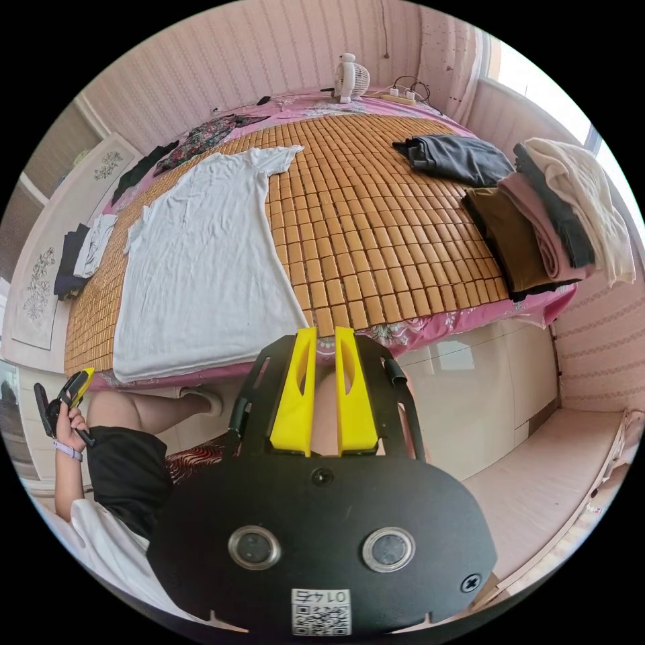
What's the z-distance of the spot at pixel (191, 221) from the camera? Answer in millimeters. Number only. 331
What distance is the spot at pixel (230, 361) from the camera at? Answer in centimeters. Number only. 26.0
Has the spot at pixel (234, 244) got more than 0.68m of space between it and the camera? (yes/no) no
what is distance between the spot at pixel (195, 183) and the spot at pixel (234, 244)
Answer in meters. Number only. 0.377
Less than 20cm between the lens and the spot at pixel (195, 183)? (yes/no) no
